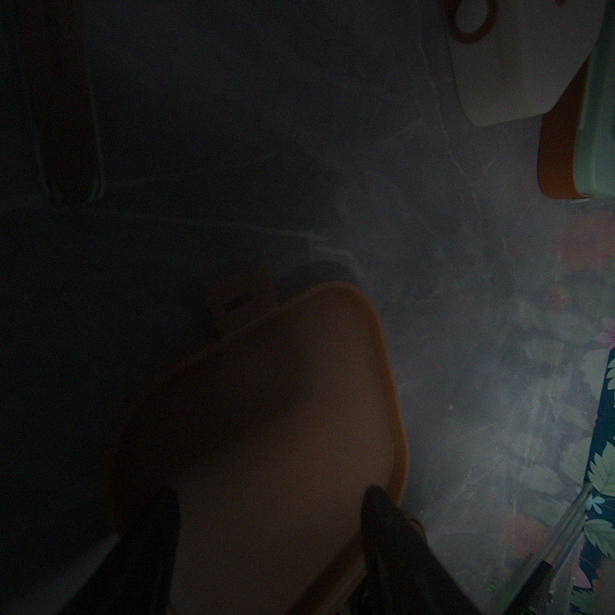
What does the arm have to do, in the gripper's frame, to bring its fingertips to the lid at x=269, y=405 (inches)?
0 left / 0 up / 1 forward
